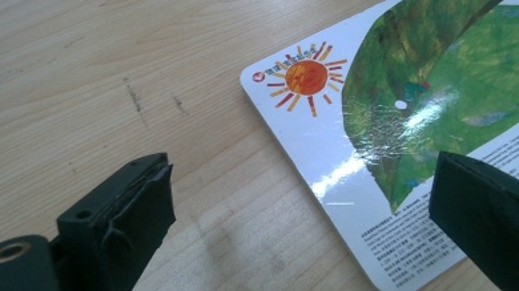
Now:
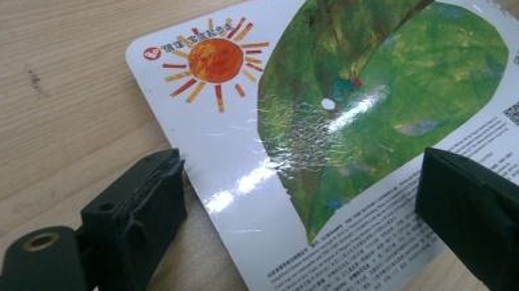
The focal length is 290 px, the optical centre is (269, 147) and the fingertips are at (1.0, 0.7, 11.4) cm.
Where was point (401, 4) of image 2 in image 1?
[463, 12]
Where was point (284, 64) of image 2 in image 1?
[360, 75]
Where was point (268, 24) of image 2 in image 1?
[344, 45]
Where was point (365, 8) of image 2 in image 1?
[428, 20]
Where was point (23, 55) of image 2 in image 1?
[169, 86]
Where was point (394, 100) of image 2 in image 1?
[461, 97]
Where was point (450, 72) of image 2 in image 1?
[517, 68]
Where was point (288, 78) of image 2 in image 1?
[365, 86]
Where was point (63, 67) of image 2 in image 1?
[195, 92]
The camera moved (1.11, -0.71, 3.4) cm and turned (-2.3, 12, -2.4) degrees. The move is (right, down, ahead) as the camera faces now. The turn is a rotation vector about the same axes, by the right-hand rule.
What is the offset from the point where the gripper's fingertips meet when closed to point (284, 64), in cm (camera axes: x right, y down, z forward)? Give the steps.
Same point in image 1: (360, 75)
Lens distortion: small, but the shift is too small to rely on once the turn is undone
Depth by eye ~ 12.0 cm
Right of the camera = (x - centre x) * depth / focal length = (284 - 269) * 12.0 / 290 = 0.6 cm
Down from the camera = (y - centre y) * depth / focal length = (64 - 147) * 12.0 / 290 = -3.4 cm
From the fingertips = (right, down, depth) - fingertips = (0.6, -3.4, 12.0) - (1.0, 0.7, 11.4) = (-0.4, -4.1, 0.6) cm
Is that point where the fingertips would close? no
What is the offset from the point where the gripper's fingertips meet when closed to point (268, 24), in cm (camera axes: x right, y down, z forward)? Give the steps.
Same point in image 1: (344, 45)
Lens distortion: small
Corrected for the turn = (344, 45) rotated by (2.3, -12, 2.4) degrees = (287, 37)
Disparity in x = 287 - 268 = 19 px
Pixels from centre = 287 - 269 = 18 px
Depth = (focal length * move right - pixels from centre * move ahead) / disparity = (290 * 1.11 - 18 * 3.4) / 19 = (321.9 - 61.2) / 19 = 260.7 / 19 = 13.7 cm
Right of the camera = (x - centre x) * depth / focal length = (268 - 269) * 13.7 / 290 = 0.0 cm
Down from the camera = (y - centre y) * depth / focal length = (24 - 147) * 13.7 / 290 = -5.8 cm
From the fingertips = (right, down, depth) - fingertips = (0.0, -5.8, 13.7) - (1.0, 0.7, 11.4) = (-1.0, -6.5, 2.3) cm
Is that point where the fingertips would close? no
